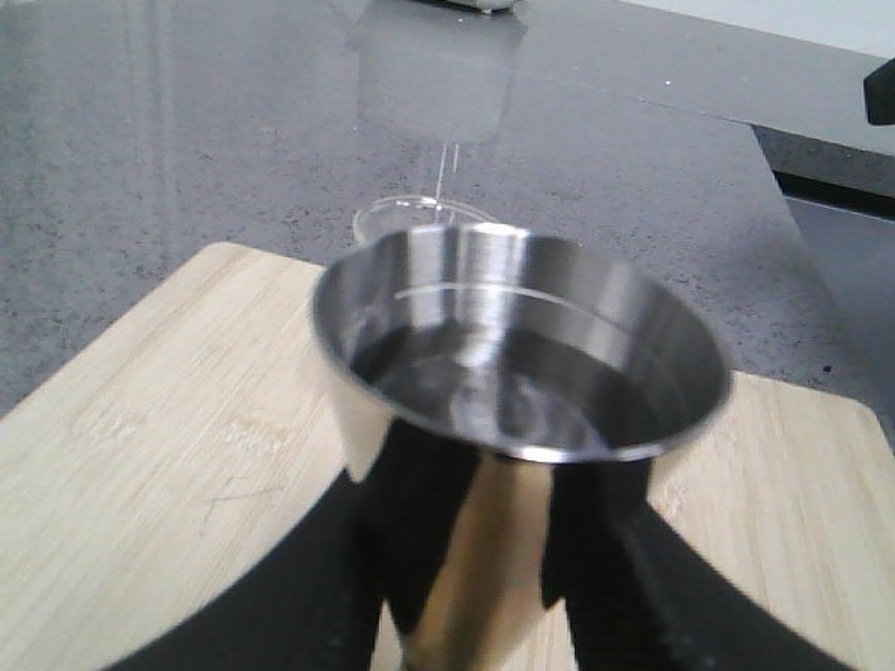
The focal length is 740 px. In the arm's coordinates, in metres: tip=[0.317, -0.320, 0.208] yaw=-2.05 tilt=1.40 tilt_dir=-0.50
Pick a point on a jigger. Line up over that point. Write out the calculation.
Jigger: pixel (506, 361)
Where the gripper would land: (479, 501)
Gap right in the image ≈ 0.000 m
Gap up in the image ≈ 0.004 m
Image right, in the arm's axes = (cos(yaw), sin(yaw)) = (cos(-2.05), sin(-2.05)) = (-0.461, -0.887)
Image up, in the arm's axes = (-sin(yaw), cos(yaw)) = (0.887, -0.461)
Move = gap right × image right + gap up × image up = 0.000 × (-0.461, -0.887) + 0.004 × (0.887, -0.461) = (0.004, -0.002) m
Target = tip + move = (0.317, -0.320) + (0.004, -0.002) = (0.321, -0.322) m
Length of the move = √(0.004² + (-0.002)²) = 0.004 m
Already lined up (within 0.02 m)? 0.004 < 0.02, so yes
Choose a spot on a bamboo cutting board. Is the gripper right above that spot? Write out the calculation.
Bamboo cutting board: pixel (175, 449)
Where the gripper would land: (479, 501)
Gap right in the image ≈ -0.077 m
Gap up in the image ≈ 0.079 m
Image right, in the arm's axes = (cos(yaw), sin(yaw)) = (cos(-2.05), sin(-2.05)) = (-0.461, -0.887)
Image up, in the arm's axes = (-sin(yaw), cos(yaw)) = (0.887, -0.461)
Move = gap right × image right + gap up × image up = -0.077 × (-0.461, -0.887) + 0.079 × (0.887, -0.461) = (0.106, 0.032) m
Target = tip + move = (0.317, -0.320) + (0.106, 0.032) = (0.423, -0.288) m
Length of the move = √(0.106² + 0.032²) = 0.111 m
Lined up (within 0.02 m)? 0.111 ≥ 0.02, so no
